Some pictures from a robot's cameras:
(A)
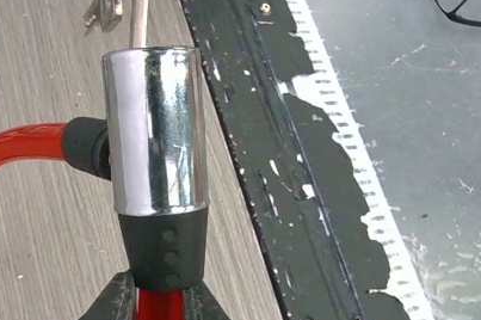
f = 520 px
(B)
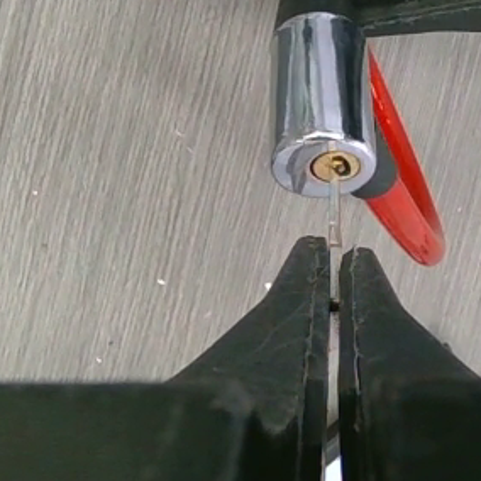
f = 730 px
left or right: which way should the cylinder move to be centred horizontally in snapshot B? left
